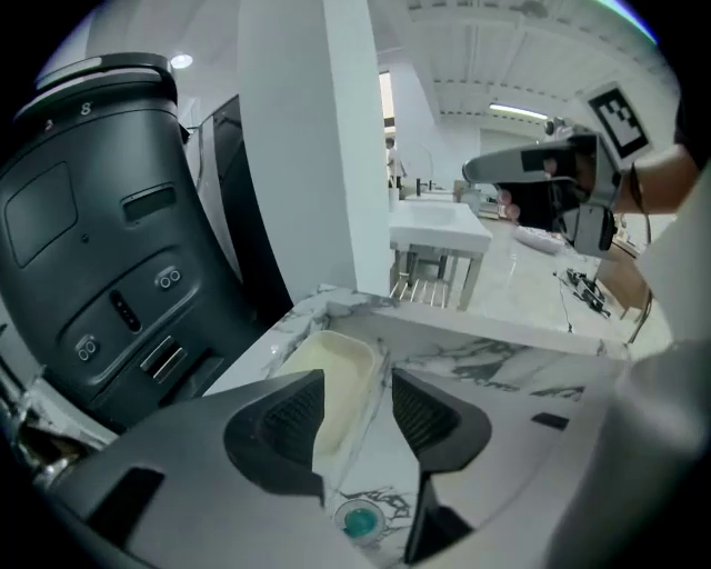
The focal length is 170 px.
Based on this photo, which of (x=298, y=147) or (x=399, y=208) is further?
(x=399, y=208)

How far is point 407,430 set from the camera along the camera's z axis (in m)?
0.089

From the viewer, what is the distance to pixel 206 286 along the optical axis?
0.325m

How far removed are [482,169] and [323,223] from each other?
0.237 metres

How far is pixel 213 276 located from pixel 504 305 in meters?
1.949

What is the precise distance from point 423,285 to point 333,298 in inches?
47.34

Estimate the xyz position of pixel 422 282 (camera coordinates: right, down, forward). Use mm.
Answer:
(514, -26, 1267)

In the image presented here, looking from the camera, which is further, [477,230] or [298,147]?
[477,230]

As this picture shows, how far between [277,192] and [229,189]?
1.290ft

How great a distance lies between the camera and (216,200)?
49.8 centimetres

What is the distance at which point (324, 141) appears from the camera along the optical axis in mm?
195

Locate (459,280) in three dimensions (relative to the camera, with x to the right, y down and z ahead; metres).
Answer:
(1.046, -0.057, 1.566)

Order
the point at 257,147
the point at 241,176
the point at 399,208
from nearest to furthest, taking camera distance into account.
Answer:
the point at 257,147 < the point at 241,176 < the point at 399,208

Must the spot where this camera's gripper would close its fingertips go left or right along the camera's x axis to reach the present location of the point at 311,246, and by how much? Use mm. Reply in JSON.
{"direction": "left", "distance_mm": 97}

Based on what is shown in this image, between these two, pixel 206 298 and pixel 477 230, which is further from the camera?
pixel 477 230

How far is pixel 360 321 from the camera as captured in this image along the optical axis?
0.180m

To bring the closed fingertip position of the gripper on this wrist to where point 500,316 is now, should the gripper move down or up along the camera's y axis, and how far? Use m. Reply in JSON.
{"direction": "down", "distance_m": 0.201}

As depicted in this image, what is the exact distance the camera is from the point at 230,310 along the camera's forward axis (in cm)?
39.8

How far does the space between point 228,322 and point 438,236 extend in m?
0.619

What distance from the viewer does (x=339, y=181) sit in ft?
0.727

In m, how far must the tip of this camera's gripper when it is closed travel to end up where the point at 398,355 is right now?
0.084

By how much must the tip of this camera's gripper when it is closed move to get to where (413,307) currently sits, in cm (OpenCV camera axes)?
(5.0, -3.2, 5.7)

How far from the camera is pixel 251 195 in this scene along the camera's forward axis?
0.473 meters

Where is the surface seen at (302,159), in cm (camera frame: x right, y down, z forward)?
(-8.7, -20.4, 22.6)

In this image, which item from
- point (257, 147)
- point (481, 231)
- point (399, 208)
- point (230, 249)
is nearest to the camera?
point (257, 147)

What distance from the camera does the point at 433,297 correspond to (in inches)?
45.39

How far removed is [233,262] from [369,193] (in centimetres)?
64.6
